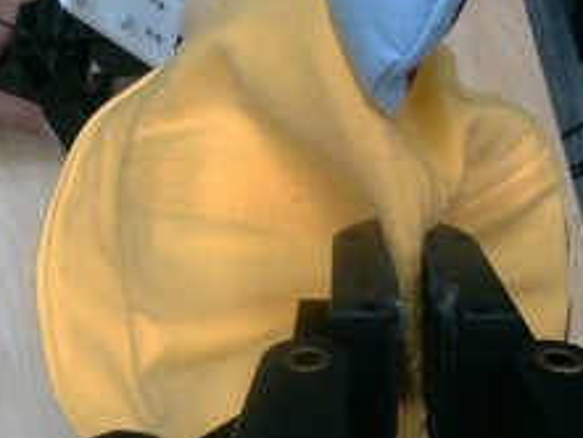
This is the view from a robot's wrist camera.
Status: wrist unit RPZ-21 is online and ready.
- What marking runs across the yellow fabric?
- Lines of stitching
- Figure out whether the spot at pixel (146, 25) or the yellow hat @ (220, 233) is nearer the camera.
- The yellow hat @ (220, 233).
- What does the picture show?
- A black gripper is pinching a yellow fabric hat on a light wooden surface, with a light blue item at the top.
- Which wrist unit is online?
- The wrist unit online is RPZ-21.
